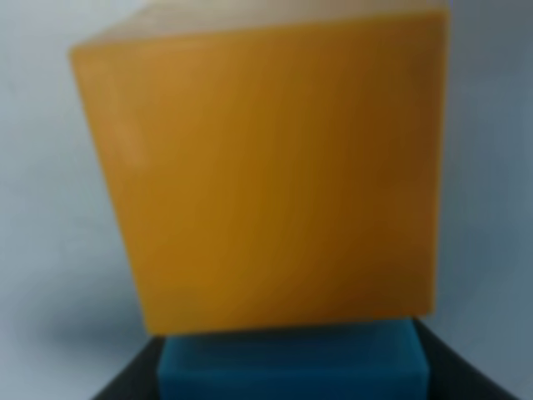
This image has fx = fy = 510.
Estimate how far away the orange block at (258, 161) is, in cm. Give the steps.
Physical size: about 4.2 cm
Endpoints: (105, 172), (440, 149)
Size in the image = sqrt((440 - 105)^2 + (172 - 149)^2) = 336 px
Distance = focal length * physical size / size in the image = 510 * 4.2 / 336 = 6.4 cm
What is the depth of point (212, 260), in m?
0.071
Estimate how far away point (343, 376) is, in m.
0.087
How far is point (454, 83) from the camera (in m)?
0.093
